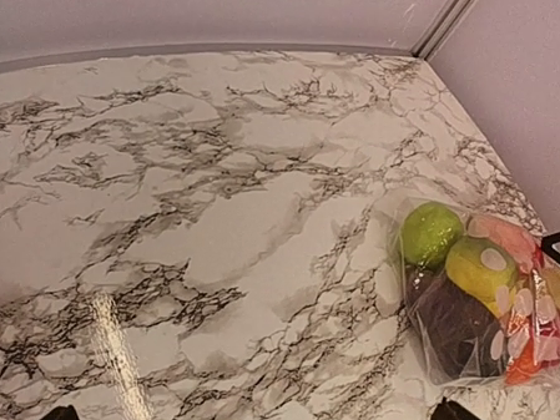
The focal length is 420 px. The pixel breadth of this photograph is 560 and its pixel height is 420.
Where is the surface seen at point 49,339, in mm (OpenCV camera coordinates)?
(-175, 99, 277)

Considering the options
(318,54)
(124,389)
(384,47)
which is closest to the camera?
(124,389)

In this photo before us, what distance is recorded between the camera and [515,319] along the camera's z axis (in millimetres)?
362

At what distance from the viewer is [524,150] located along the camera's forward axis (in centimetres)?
68.1

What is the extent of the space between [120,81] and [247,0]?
0.707 feet

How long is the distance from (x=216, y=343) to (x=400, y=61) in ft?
2.027

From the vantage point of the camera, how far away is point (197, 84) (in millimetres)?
486

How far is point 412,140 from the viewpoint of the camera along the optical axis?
1.944 feet

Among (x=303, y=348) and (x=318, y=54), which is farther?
(x=318, y=54)

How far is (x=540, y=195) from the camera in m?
0.662

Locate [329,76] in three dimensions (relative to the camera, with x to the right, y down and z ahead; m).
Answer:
(0.075, -0.197, 0.600)

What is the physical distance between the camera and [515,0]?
62.0 centimetres

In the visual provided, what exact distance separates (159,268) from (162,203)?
6.6 centimetres

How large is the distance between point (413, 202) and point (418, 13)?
41.5 centimetres

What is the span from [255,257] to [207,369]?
0.115 metres

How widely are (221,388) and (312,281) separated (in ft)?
0.452

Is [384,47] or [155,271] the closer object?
[155,271]

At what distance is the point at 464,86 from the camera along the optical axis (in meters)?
0.759

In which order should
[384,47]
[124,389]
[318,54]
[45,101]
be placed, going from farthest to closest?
1. [384,47]
2. [318,54]
3. [45,101]
4. [124,389]

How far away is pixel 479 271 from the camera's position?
36.8cm

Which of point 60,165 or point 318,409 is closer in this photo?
point 318,409

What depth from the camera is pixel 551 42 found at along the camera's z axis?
586 millimetres

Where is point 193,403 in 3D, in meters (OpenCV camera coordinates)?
(-0.065, 0.149, 0.297)
